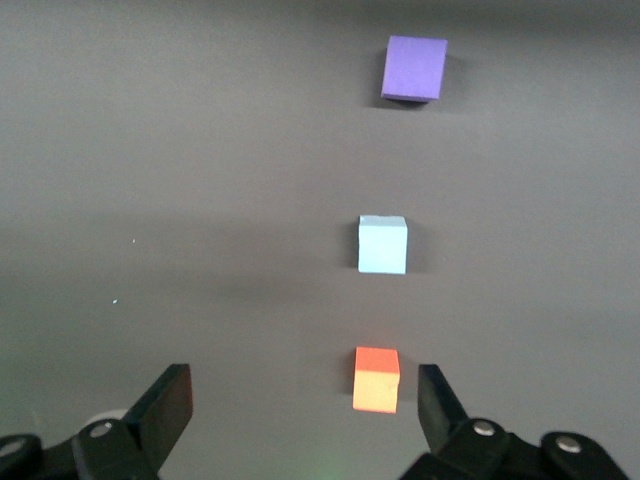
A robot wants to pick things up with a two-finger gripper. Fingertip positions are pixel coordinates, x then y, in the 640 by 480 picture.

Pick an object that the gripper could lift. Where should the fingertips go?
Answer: [[351, 241], [411, 243]]

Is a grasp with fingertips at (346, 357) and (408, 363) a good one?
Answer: Yes

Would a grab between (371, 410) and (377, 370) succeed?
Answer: No

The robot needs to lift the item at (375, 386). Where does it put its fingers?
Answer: [[347, 375], [402, 379]]

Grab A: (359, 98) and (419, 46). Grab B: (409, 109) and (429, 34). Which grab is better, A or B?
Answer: B

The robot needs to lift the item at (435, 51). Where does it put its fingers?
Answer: [[375, 68], [447, 75]]

